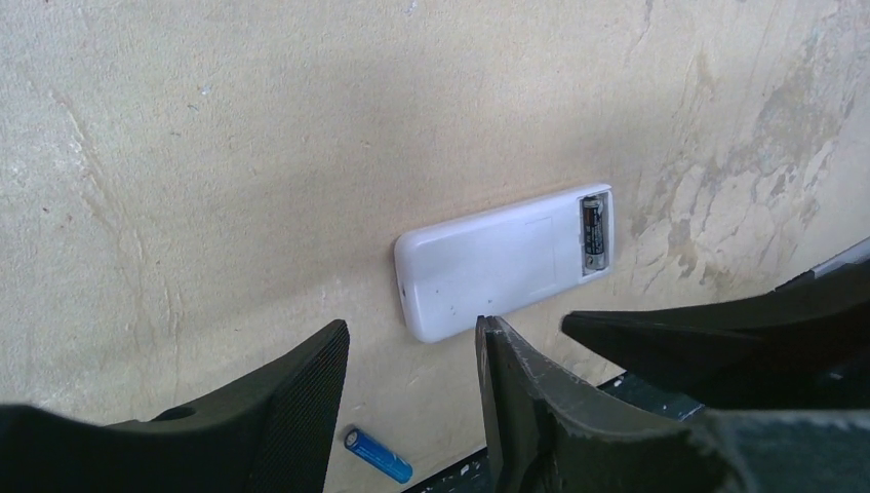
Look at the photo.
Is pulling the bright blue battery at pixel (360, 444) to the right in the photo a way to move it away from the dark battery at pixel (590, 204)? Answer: No.
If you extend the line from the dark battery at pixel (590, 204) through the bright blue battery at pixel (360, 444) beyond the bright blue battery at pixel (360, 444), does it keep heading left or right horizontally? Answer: Left.
